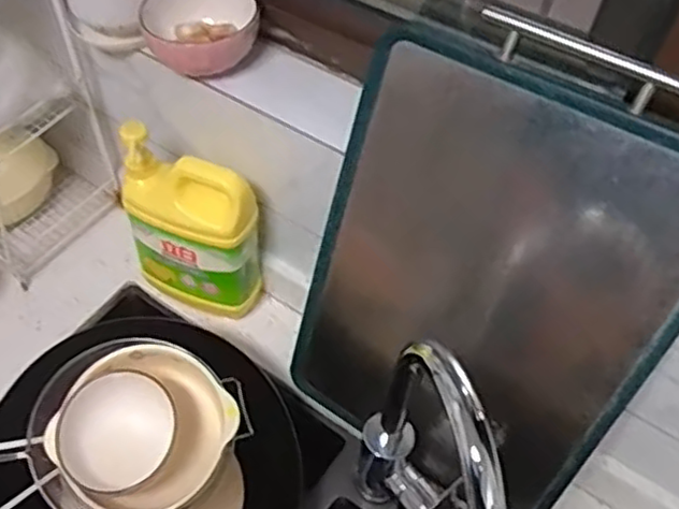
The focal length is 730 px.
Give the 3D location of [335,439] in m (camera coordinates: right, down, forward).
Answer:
(-0.005, 0.209, 0.824)

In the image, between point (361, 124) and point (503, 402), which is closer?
point (361, 124)

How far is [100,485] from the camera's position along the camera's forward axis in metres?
0.626

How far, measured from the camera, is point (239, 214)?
0.745 m

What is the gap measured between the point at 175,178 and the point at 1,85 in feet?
0.708

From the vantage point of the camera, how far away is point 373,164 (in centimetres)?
64.0

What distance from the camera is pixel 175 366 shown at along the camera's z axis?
0.699 metres

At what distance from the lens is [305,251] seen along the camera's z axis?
2.748 ft

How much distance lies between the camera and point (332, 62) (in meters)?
0.749

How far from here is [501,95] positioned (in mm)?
558

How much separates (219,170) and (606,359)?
404 mm

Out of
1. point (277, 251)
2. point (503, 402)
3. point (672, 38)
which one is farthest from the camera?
point (277, 251)

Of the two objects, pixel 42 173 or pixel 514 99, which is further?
pixel 42 173

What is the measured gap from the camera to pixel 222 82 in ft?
2.423

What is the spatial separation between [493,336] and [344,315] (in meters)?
0.140

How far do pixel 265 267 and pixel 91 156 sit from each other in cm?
33.1

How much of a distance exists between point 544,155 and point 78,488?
0.480 metres

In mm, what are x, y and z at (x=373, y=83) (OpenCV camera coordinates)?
(27, -140, 613)

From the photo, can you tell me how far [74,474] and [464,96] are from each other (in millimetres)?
463

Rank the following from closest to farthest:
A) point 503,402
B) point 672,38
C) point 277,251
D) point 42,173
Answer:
1. point 672,38
2. point 503,402
3. point 277,251
4. point 42,173

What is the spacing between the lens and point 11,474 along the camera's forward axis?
723mm

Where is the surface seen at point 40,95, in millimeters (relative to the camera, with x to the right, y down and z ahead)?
(-322, -173, 762)

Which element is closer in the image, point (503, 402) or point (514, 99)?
point (514, 99)
